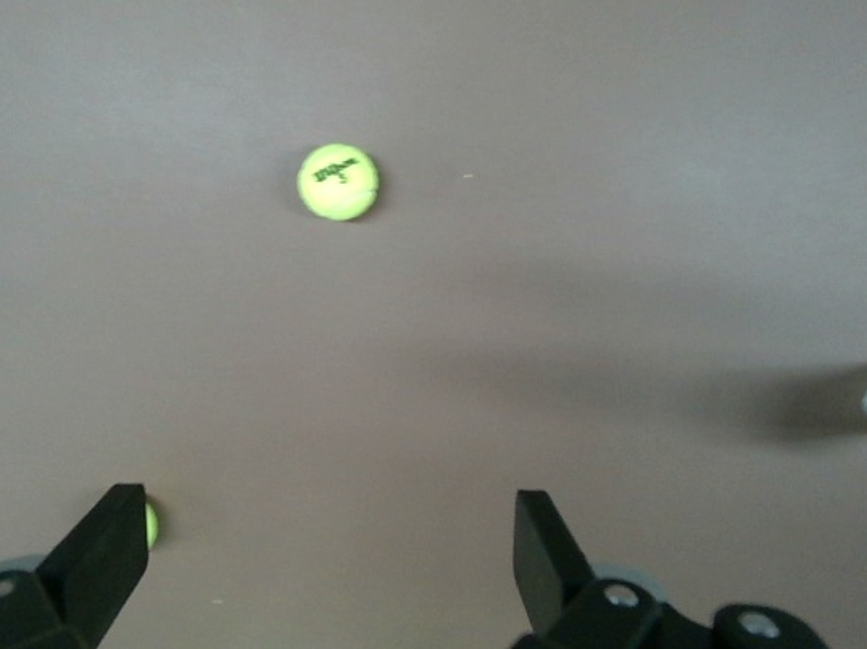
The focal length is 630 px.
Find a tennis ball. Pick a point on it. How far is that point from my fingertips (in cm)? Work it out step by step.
Where the fingertips would meet: pixel (331, 524), depth ≈ 16.4 cm
Tennis ball: pixel (339, 177), depth ≈ 54.4 cm
Ahead = object depth − fingertip depth = 54.4 − 16.4 = 38.0 cm
Right of the fingertips ≈ -1.7 cm
Down from the fingertips ≈ -15.9 cm
Distance = √(ahead² + right² + down²) = √(38.0² + (-1.7)² + (-15.9)²) = 41.2 cm
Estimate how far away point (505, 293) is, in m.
0.616
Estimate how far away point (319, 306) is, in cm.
62.6
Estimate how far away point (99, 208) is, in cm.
61.9
